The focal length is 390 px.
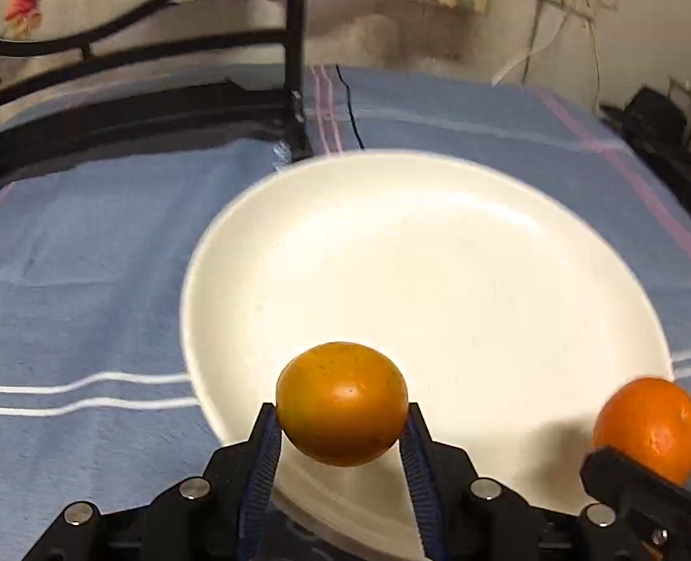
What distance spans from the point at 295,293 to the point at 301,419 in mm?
110

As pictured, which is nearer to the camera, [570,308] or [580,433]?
[580,433]

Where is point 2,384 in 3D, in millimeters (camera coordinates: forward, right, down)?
(147, -187, 51)

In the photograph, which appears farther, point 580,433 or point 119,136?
point 119,136

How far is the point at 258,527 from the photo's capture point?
7.4cm

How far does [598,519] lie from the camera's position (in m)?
0.058

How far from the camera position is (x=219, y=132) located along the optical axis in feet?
1.114

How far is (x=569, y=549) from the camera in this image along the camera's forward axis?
0.191 ft

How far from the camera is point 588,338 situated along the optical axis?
20.0cm

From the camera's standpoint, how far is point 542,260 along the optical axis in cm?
24.1

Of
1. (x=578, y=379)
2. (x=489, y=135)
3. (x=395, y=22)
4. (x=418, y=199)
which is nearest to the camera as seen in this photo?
(x=578, y=379)

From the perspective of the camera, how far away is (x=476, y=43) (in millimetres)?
878

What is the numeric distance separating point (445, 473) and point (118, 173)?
0.328 metres

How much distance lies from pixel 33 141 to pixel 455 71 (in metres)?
0.998

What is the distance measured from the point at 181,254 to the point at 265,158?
5.08 inches

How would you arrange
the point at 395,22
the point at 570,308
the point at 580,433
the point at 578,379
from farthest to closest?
1. the point at 395,22
2. the point at 570,308
3. the point at 578,379
4. the point at 580,433

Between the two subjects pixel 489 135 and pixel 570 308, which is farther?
pixel 489 135

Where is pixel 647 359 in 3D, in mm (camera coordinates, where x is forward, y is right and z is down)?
(169, 170, 39)

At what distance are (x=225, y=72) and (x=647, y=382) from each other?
54.0 cm

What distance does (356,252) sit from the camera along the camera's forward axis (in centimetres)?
23.0

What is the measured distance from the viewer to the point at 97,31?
0.214 m

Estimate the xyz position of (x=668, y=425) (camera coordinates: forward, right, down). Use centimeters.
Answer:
(8.4, 10.1, 4.1)

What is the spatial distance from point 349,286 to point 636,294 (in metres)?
0.179
